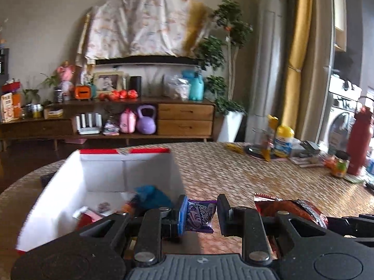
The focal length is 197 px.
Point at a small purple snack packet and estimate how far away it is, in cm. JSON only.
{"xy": [200, 215], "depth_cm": 13.6}
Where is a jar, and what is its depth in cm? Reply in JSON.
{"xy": [340, 164], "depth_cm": 53.6}
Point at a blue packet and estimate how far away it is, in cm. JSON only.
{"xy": [151, 193], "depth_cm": 30.0}
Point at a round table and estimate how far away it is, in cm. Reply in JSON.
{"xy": [230, 172], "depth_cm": 54.7}
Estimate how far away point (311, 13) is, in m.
1.213
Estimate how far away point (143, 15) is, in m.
1.390
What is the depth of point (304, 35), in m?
1.327
